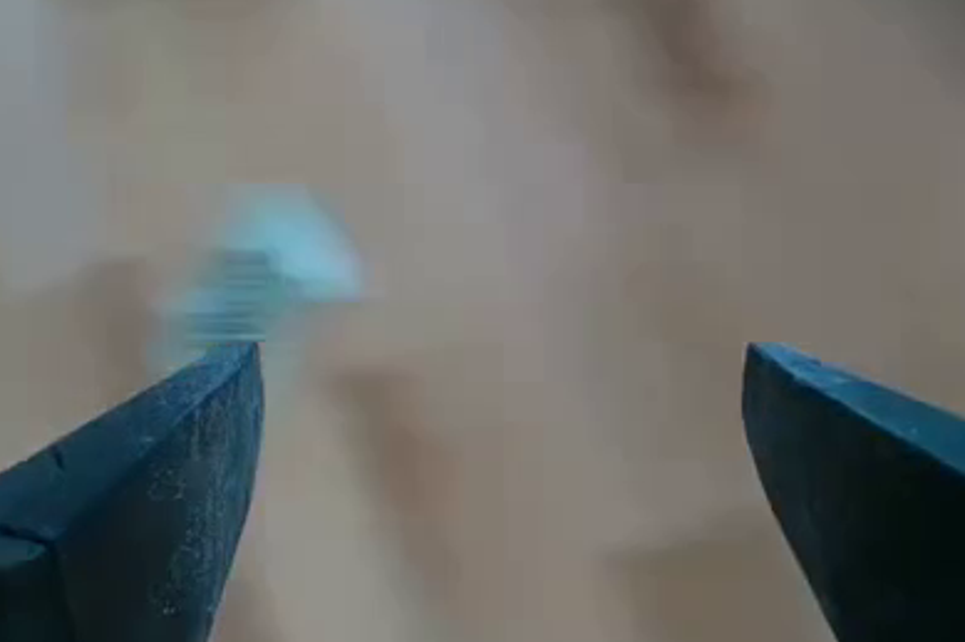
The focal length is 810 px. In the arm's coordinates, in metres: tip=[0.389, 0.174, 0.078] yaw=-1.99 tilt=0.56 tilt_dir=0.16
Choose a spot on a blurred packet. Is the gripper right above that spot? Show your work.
Blurred packet: at (261, 271)
Spot straight below the gripper: (602, 351)
Gap right in the picture ≈ -0.086 m
Gap up in the picture ≈ 0.020 m
Picture right, in the arm's axes = (cos(yaw), sin(yaw)) = (cos(-1.99), sin(-1.99)) = (-0.407, -0.913)
Picture up, in the arm's axes = (-sin(yaw), cos(yaw)) = (0.913, -0.407)
Move = gap right × picture right + gap up × picture up = -0.086 × (-0.407, -0.913) + 0.020 × (0.913, -0.407) = (0.053, 0.070) m
Goal = tip + move = (0.389, 0.174) + (0.053, 0.070) = (0.442, 0.244) m
Length of the move = √(0.053² + 0.070²) = 0.088 m
Lined up (within 0.02 m)? 0.088 ≥ 0.02, so no
